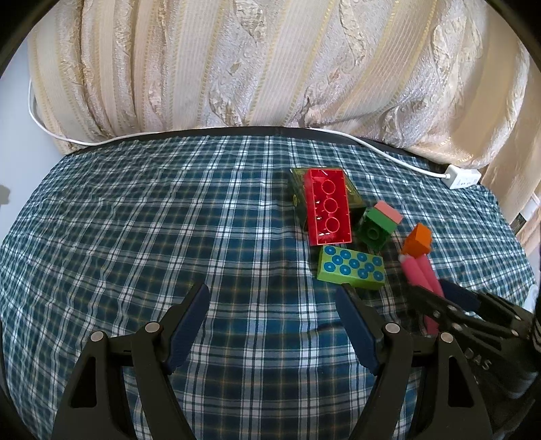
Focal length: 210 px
- Roughly how long would you say the red brick is?
- Estimated 6 cm.
- How far from the checked cloth at (135, 237) is the red brick at (328, 206)?
- approx 19 cm
- How far does the cream curtain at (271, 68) lie from the point of view of this shot?
- Close to 28 cm.
